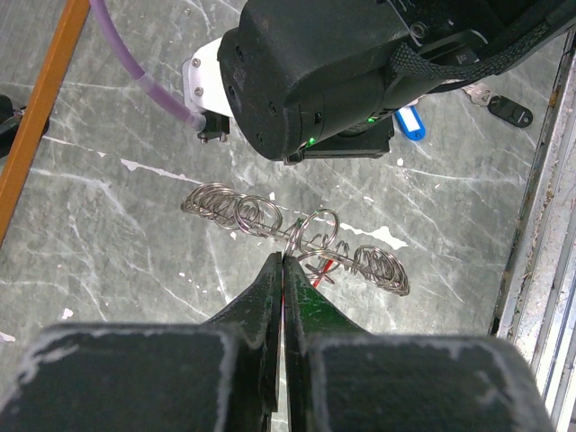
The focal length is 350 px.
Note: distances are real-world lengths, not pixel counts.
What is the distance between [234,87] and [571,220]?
1.269 feet

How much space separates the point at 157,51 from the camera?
403 mm

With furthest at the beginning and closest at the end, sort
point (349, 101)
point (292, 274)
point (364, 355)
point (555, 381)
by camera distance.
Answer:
point (555, 381) → point (349, 101) → point (292, 274) → point (364, 355)

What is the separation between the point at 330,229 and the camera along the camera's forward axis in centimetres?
37.7

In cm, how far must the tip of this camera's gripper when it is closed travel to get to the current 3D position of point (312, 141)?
5.4

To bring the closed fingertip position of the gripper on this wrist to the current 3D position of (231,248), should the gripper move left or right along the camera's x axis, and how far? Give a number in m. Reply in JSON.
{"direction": "left", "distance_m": 0.061}

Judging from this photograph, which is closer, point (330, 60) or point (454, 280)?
point (330, 60)

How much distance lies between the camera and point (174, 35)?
40.4 cm

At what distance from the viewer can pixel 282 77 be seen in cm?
12.1

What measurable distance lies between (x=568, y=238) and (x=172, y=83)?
1.507 ft

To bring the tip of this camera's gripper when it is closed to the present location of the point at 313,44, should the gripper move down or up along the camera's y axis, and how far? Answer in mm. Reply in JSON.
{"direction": "up", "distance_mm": 78}

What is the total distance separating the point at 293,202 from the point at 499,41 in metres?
0.26

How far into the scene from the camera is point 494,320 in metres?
0.36

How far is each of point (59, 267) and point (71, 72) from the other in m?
0.23

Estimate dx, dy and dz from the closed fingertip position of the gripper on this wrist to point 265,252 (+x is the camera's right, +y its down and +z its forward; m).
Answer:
(-0.024, 0.018, 0.229)

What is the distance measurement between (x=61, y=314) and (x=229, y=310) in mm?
388

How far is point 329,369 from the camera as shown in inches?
1.25

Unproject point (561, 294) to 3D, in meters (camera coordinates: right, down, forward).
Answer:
(0.282, 0.079, 0.359)

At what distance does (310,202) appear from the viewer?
38.0 centimetres

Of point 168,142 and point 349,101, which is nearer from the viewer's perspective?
point 349,101

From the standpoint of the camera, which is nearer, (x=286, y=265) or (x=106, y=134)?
(x=286, y=265)

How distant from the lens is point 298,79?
118mm

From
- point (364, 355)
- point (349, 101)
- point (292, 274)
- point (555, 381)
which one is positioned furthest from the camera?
point (555, 381)

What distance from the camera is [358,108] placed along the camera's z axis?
156mm

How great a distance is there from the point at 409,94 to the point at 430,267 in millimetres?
249

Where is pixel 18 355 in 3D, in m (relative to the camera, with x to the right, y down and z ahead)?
(-0.296, 0.151, 0.384)

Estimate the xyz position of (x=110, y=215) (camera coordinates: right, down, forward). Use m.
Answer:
(-0.197, -0.003, 0.391)
